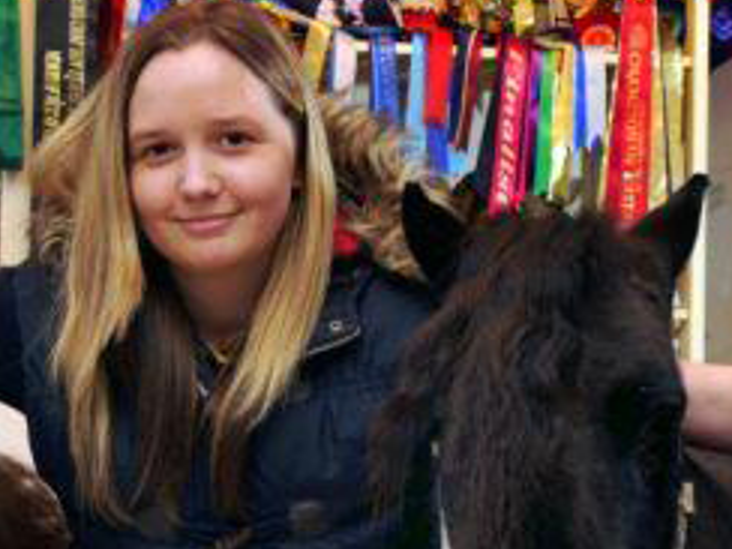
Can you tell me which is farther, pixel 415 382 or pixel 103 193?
pixel 103 193

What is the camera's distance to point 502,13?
12.3ft

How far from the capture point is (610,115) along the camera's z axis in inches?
143

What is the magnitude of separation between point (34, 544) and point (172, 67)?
3.09ft

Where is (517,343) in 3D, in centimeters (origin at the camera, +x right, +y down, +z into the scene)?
(15, 7, 141)

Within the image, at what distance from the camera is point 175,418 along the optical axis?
1.82 meters

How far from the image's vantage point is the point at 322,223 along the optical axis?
6.30ft

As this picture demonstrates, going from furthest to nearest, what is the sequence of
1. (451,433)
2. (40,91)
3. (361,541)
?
(40,91) > (361,541) > (451,433)

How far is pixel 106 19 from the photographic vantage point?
11.4ft

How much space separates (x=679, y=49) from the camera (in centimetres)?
371

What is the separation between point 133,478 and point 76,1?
1.89m

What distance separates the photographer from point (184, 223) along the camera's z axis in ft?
6.10

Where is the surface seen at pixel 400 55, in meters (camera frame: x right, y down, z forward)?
(0.09, -0.55, 3.64)

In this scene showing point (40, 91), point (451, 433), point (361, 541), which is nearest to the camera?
point (451, 433)

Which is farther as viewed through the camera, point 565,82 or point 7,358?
point 565,82

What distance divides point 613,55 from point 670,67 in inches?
5.8

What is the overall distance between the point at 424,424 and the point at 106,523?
1.78 feet

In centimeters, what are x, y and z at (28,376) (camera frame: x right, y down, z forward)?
(-46, 14, 194)

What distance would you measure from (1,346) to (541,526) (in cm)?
97

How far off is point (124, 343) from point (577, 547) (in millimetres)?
787

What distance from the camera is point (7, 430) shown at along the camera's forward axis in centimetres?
318

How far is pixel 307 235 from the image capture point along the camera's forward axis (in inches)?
75.3

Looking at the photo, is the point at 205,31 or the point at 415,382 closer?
the point at 415,382
